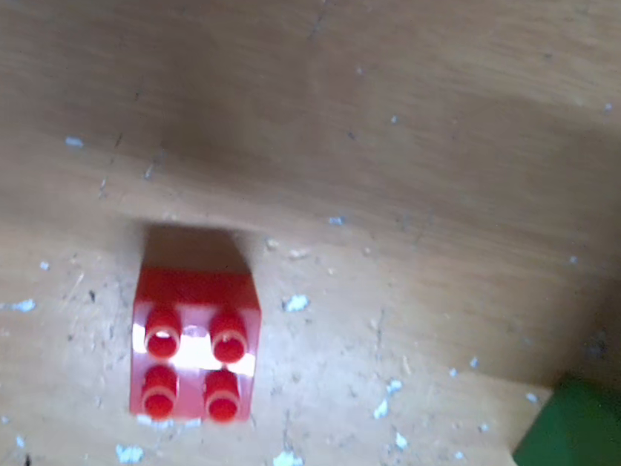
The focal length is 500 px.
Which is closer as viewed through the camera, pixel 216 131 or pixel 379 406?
pixel 216 131

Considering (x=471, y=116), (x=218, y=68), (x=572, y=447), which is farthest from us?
(x=572, y=447)

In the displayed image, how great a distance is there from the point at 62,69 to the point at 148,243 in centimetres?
4.8

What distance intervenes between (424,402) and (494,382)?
0.021 m

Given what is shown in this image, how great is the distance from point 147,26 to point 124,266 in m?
0.060

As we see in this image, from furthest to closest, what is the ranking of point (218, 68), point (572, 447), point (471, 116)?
point (572, 447) → point (471, 116) → point (218, 68)

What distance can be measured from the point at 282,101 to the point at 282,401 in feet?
0.278

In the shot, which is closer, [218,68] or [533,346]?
[218,68]

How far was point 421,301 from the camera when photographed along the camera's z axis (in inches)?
6.15

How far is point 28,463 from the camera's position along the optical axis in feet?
0.474

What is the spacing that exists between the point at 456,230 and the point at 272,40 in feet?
0.229

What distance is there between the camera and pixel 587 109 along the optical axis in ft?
0.483

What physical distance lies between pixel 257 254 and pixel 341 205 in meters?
0.026

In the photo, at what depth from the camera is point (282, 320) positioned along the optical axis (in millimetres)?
148

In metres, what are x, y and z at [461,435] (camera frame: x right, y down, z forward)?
(0.044, 0.059, 0.176)

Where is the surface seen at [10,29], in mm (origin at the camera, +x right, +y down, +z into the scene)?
(-71, -46, 104)

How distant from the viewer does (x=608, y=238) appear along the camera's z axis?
0.162 m

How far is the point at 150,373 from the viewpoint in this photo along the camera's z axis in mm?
122

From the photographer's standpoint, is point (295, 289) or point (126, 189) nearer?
point (126, 189)

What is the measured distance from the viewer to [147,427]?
0.150m

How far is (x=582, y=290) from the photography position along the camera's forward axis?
167 millimetres

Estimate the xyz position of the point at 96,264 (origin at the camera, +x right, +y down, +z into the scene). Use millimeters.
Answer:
(-59, 9, 129)

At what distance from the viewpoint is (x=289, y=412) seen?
0.160 meters
